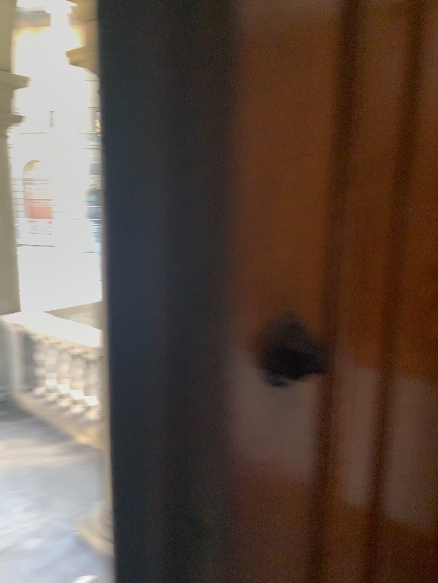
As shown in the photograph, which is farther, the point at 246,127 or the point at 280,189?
the point at 280,189

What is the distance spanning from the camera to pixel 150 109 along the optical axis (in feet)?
1.01

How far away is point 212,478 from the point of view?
1.14 ft

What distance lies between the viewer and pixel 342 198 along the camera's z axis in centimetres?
43

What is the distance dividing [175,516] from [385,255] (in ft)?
1.24

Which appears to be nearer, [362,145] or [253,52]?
[253,52]

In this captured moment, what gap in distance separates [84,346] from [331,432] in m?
4.59

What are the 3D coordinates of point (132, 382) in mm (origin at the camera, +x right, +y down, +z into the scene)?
(-61, 69, 345)

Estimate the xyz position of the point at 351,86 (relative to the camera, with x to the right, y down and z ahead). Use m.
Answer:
(0.11, -0.17, 0.42)

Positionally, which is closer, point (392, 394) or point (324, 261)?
point (324, 261)

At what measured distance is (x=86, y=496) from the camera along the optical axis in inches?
147

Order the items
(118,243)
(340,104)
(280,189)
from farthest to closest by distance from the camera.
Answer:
1. (340,104)
2. (280,189)
3. (118,243)

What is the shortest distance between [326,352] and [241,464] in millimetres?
127

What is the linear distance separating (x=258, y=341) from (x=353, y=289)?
170 millimetres

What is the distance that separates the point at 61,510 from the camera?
3564mm

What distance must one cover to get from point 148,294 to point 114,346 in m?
0.05

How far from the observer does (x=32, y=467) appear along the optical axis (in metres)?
4.13

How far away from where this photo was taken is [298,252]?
400 millimetres

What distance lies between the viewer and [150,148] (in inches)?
12.1

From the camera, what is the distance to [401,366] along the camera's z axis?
2.35 ft

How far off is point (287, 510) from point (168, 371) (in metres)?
0.20

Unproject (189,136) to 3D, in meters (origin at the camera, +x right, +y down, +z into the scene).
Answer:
(-0.02, -0.10, 0.32)

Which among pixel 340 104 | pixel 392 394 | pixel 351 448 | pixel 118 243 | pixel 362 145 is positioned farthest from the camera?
pixel 392 394
